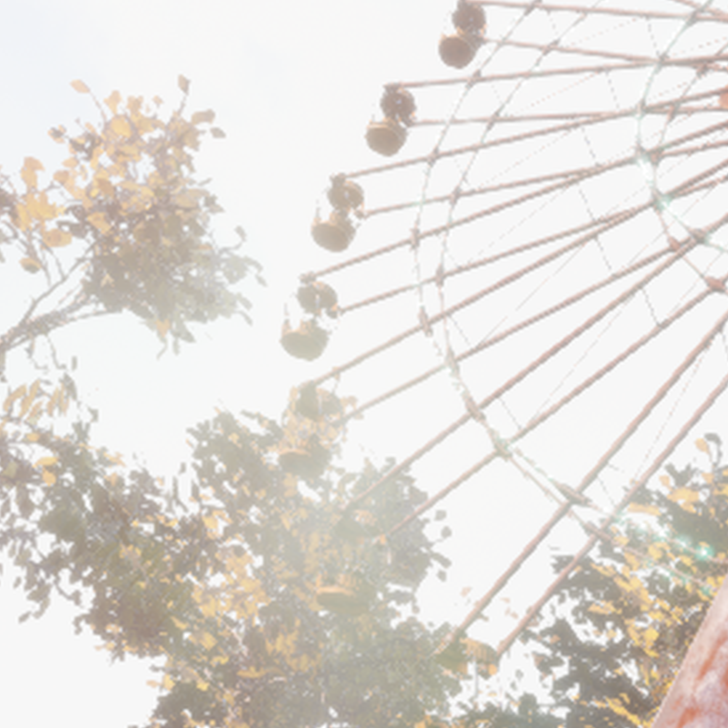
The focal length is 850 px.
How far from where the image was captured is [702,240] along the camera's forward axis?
76.1 ft

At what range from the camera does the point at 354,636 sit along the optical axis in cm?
4687

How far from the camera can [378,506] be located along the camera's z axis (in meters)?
54.3

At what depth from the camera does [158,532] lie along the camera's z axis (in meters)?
32.8

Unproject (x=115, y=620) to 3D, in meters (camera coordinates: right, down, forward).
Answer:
(-14.36, 15.16, 49.08)

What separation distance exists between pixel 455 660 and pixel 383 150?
2357 cm

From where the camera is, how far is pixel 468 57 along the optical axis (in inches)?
1518

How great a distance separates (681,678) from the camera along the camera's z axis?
13530 millimetres

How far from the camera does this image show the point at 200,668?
5323 centimetres

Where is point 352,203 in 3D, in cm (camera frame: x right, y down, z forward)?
(-40, -651, 3611)

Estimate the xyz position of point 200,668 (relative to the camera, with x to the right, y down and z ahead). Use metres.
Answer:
(-10.29, 19.60, 53.23)

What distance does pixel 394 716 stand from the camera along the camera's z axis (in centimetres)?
5687

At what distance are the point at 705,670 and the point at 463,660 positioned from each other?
8.45m

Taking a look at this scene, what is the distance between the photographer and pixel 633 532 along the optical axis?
97.8 feet
